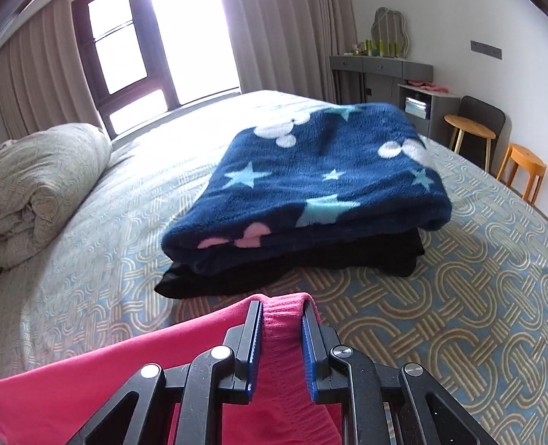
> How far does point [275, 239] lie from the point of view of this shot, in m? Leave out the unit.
0.209
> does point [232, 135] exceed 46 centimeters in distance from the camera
Yes.
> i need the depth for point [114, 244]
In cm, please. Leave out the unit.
36.7
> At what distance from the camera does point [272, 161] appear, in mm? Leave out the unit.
277
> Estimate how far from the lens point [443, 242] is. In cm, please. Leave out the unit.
23.5
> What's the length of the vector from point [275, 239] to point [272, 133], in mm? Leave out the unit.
185
